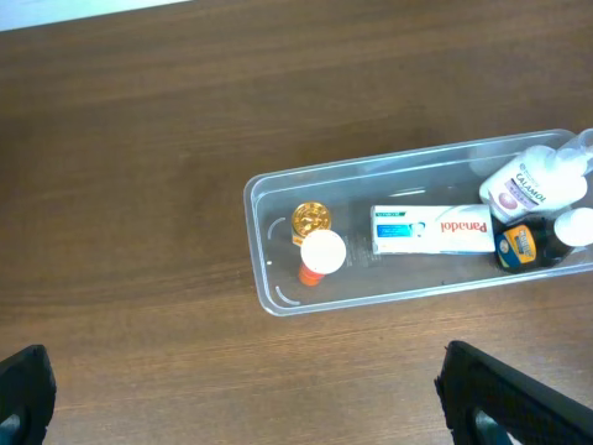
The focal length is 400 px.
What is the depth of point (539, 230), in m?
0.378
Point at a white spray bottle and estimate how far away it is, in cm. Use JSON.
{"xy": [539, 184], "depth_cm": 37.0}
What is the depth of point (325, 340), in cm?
43.0
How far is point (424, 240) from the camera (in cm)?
42.2
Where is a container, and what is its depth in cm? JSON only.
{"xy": [426, 177], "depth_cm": 43.4}
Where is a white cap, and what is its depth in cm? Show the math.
Location: (580, 224)
Opposite edges: (574, 209), (586, 244)
Size in pixels = sqrt((586 - 574)^2 + (244 - 209)^2) = 37 px
Actual size ≈ 3.1 cm
Distance = focal length * actual size / size in pixels = 400 * 3.1 / 37 = 33.5 cm
